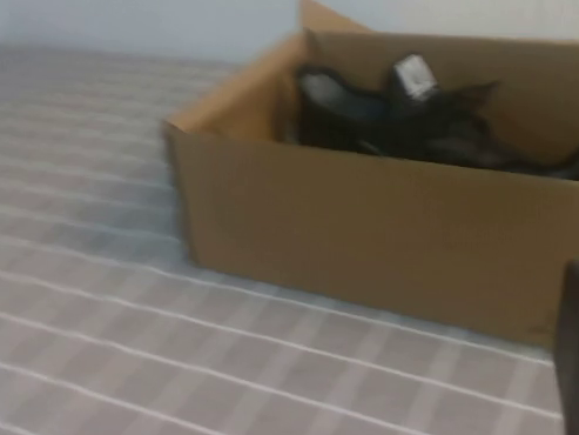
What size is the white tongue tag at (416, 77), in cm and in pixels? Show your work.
True span ≈ 3.7 cm
Opposite edges: (407, 58), (427, 98)
Span in pixels = sqrt((427 - 407)^2 + (98 - 58)^2) = 45 px
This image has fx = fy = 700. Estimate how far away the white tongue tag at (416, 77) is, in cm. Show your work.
Depth = focal length * true span / span in pixels = 700 * 3.7 / 45 = 57.6 cm
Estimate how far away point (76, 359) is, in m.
0.459
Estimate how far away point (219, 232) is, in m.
0.522
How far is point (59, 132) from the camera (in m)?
0.761
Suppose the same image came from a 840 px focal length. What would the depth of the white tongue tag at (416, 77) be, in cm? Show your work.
Depth = focal length * true span / span in pixels = 840 * 3.7 / 45 = 69.1 cm
